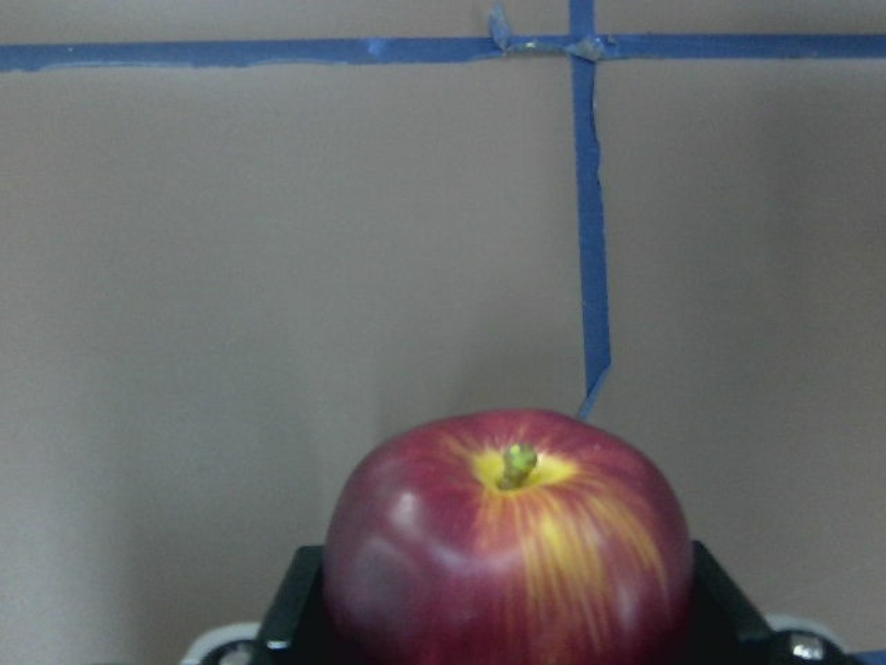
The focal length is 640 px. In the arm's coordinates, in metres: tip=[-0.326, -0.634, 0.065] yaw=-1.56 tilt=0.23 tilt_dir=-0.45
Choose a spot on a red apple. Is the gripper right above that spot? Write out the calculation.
Red apple: pixel (508, 556)
Going straight down, the gripper lands at: (496, 565)
Offset right in the picture ≈ -0.002 m
Offset up in the picture ≈ 0.009 m
Picture right, in the arm's axes = (cos(yaw), sin(yaw)) = (cos(-1.56), sin(-1.56)) = (0.011, -1.000)
Picture up, in the arm's axes = (-sin(yaw), cos(yaw)) = (1.000, 0.011)
Move = offset right · picture right + offset up · picture up = -0.002 · (0.011, -1.000) + 0.009 · (1.000, 0.011) = (0.009, 0.002) m
Target = tip + move = (-0.326, -0.634) + (0.009, 0.002) = (-0.317, -0.632) m
Length of the move = √(0.009² + 0.002²) = 0.009 m
Lined up (within 0.02 m)? 0.009 < 0.02, so yes
